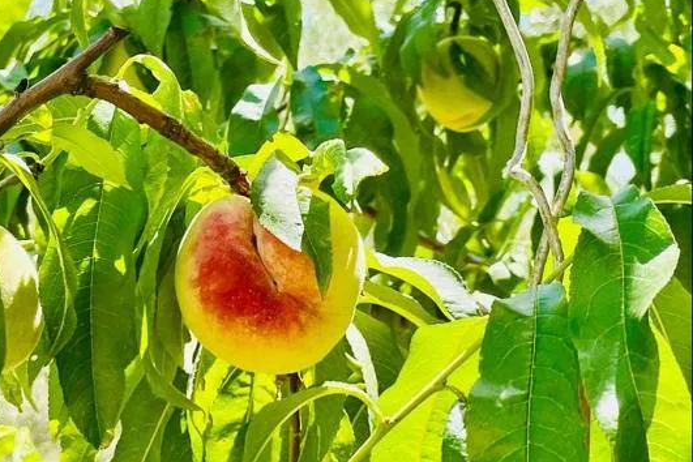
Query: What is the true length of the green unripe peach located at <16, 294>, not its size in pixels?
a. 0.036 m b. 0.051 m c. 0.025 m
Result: b. 0.051 m
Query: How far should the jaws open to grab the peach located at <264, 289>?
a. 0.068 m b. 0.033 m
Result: a. 0.068 m
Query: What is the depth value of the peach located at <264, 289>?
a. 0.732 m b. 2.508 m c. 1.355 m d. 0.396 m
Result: a. 0.732 m
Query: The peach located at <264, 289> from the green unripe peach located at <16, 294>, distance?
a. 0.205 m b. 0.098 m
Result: b. 0.098 m
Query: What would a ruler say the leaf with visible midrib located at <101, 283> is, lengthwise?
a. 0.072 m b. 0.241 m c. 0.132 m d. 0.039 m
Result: c. 0.132 m
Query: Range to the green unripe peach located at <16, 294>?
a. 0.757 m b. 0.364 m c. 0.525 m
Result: a. 0.757 m
